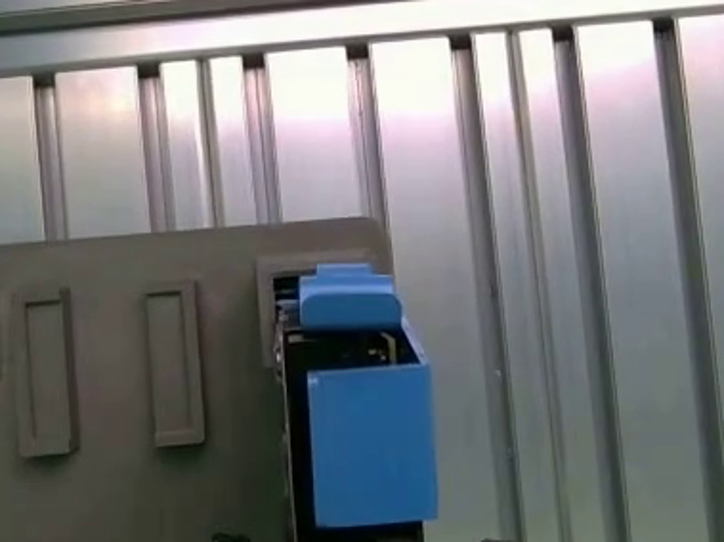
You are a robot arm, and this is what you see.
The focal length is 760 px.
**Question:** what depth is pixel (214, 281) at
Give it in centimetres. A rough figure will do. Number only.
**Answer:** 27

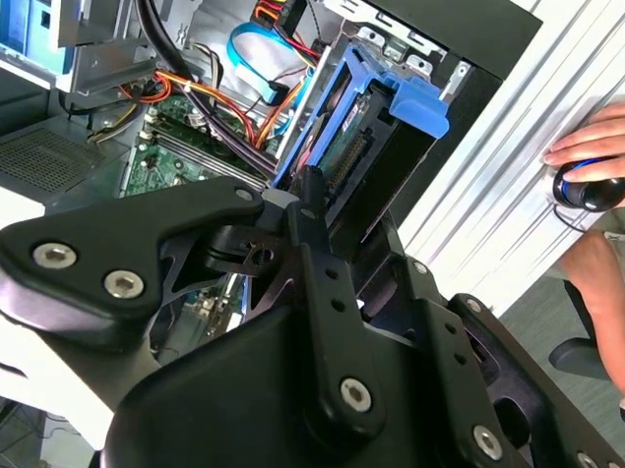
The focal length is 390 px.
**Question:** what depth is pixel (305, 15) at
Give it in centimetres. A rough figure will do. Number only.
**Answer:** 37

